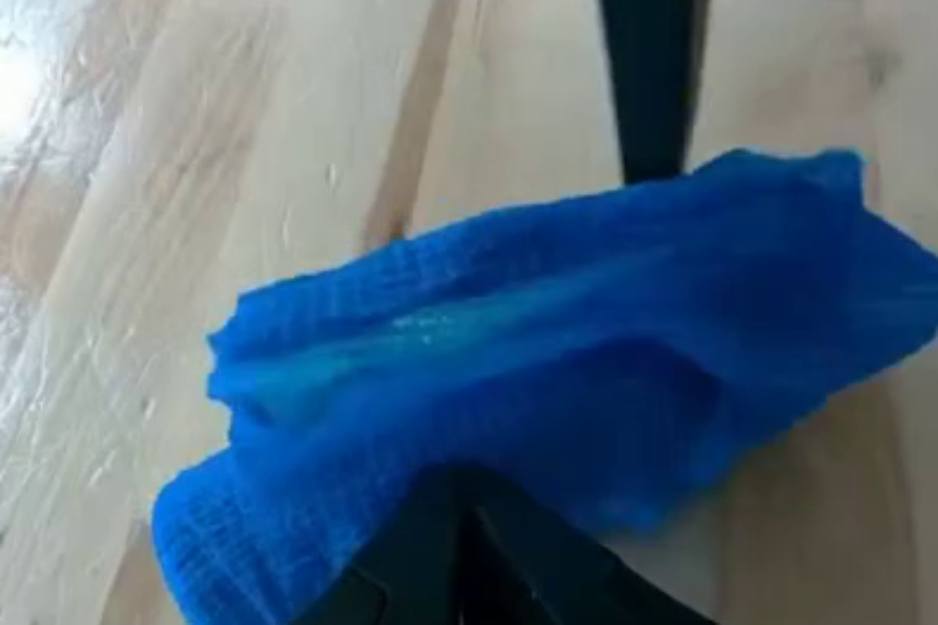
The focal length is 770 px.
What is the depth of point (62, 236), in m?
0.192
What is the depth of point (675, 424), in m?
0.106
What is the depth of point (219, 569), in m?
0.111
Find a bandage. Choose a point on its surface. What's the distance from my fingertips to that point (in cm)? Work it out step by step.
Where the fingertips would meet: pixel (446, 504), depth ≈ 11.0 cm
Bandage: pixel (395, 471), depth ≈ 10.5 cm
Forward = object depth − fingertip depth = 10.5 − 11.0 = -0.5 cm
Right of the fingertips ≈ -0.7 cm
Down from the fingertips ≈ -0.5 cm
Straight-line distance = √(forward² + right² + down²) = √((-0.5)² + (-0.7)² + (-0.5)²) = 1.0 cm
